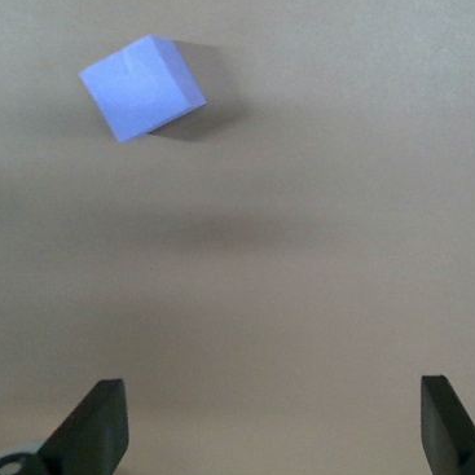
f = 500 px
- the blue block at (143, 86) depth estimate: 0.37 metres.
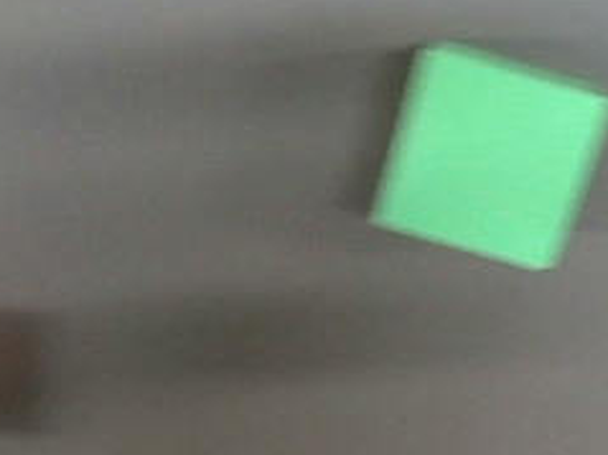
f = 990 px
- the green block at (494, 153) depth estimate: 0.33 metres.
